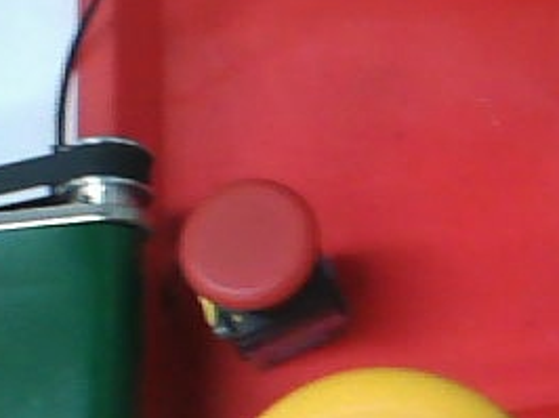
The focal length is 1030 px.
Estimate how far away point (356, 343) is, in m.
0.350
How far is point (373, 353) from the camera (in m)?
0.348
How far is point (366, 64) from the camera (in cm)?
38.6
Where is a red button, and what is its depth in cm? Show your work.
Location: (251, 240)
Endpoints: (179, 245), (318, 245)
Size in pixels = 318 - 179 = 139 px
Real size ≈ 3.8 cm
Depth = focal length * real size / size in pixels = 1030 * 3.8 / 139 = 28.2 cm
